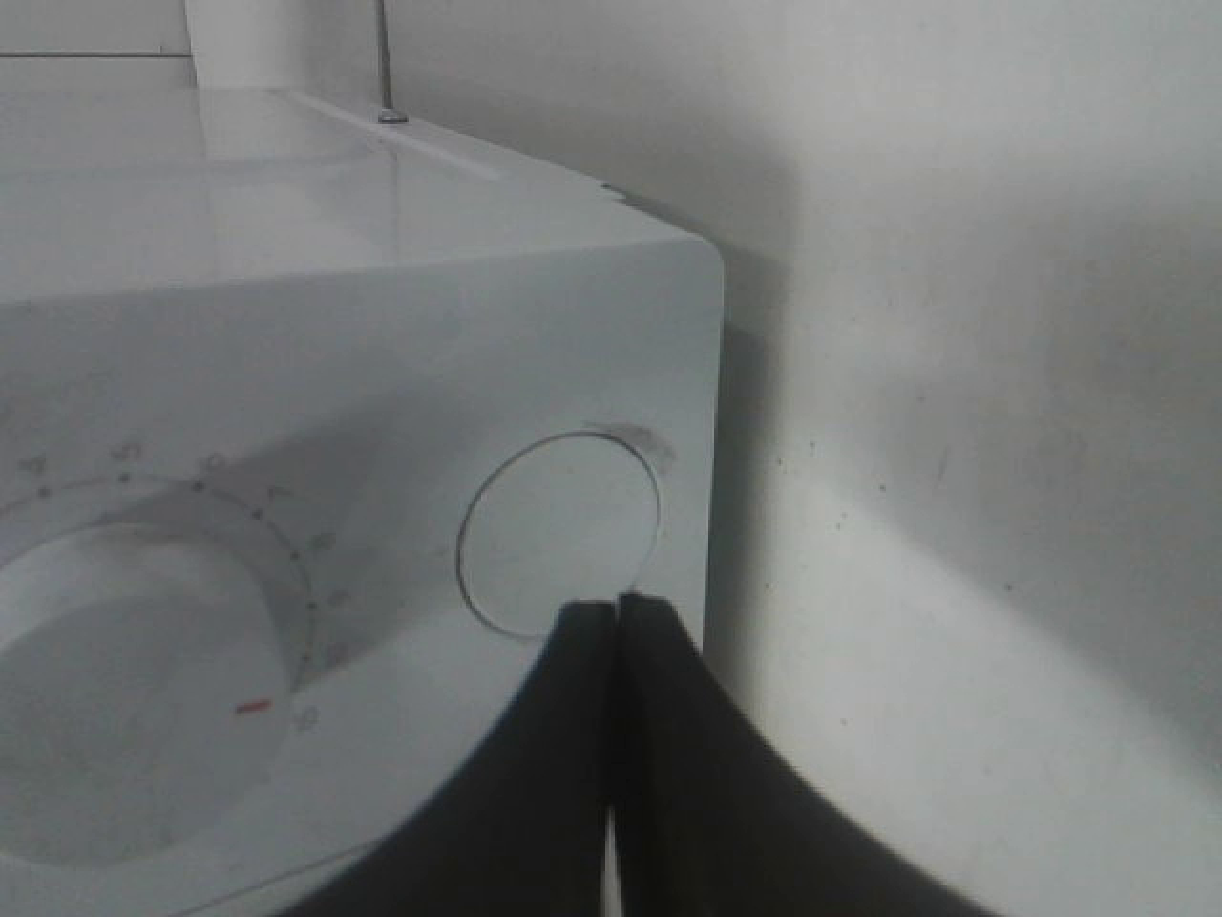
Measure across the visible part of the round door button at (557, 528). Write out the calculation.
Physical span ≈ 3.7 cm
Edges: (456, 577), (658, 481)
Span in pixels = √((658 − 456)² + (577 − 481)²) = 224 px
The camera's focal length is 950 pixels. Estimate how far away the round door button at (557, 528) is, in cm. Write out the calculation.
Distance from the camera = focal length × physical span / span in pixels = 950 × 3.7 / 224 = 15.7 cm
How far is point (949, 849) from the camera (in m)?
0.149
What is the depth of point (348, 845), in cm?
15.5
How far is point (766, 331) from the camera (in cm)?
17.3
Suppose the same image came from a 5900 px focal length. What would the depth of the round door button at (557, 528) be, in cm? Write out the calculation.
Distance from the camera = focal length × physical span / span in pixels = 5900 × 3.7 / 224 = 97.5 cm
